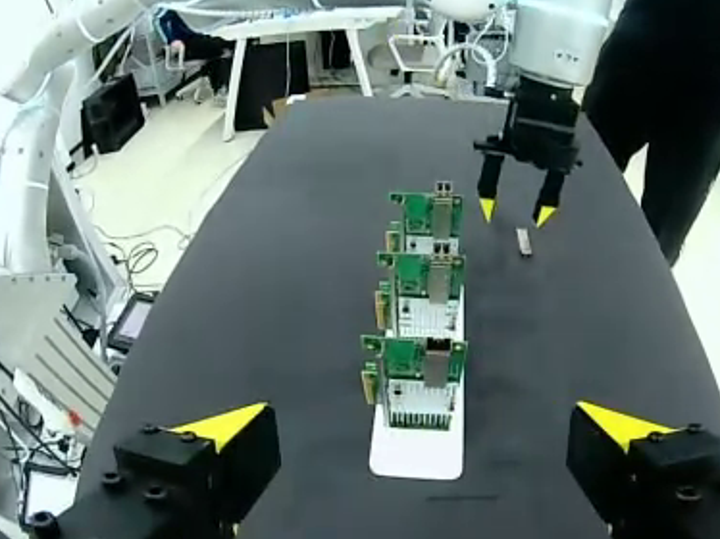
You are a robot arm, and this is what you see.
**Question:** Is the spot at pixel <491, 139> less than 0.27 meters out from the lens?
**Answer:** No

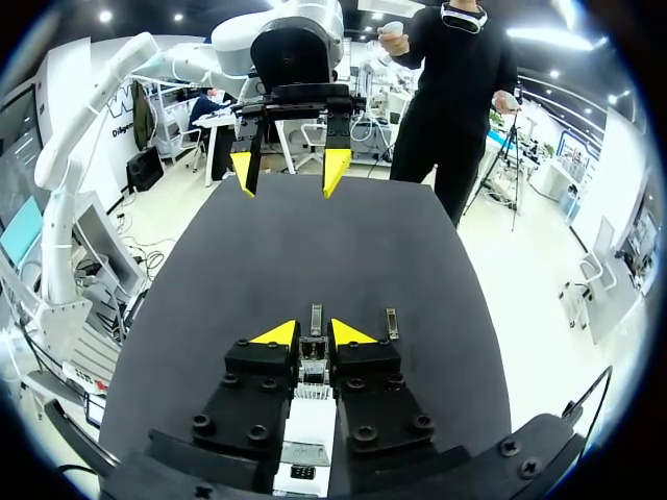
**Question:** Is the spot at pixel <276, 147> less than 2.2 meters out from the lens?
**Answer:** No

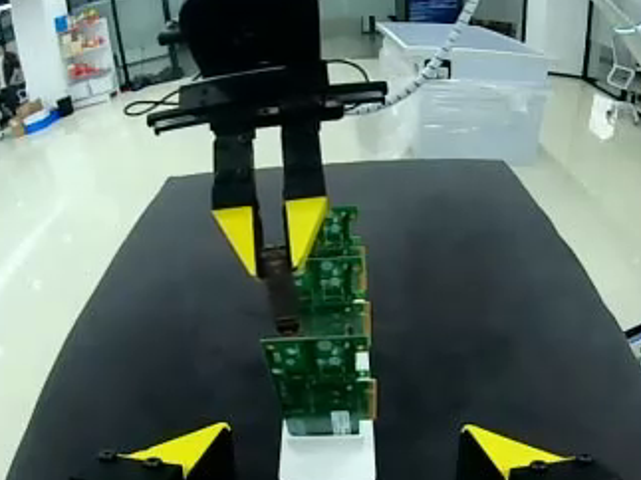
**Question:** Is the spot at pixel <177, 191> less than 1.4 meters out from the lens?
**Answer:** Yes

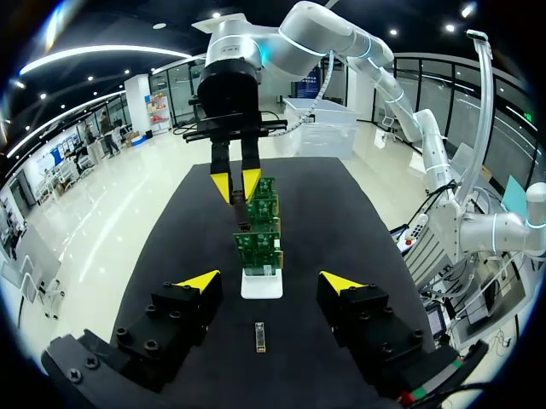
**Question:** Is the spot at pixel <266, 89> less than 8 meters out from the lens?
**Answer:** Yes

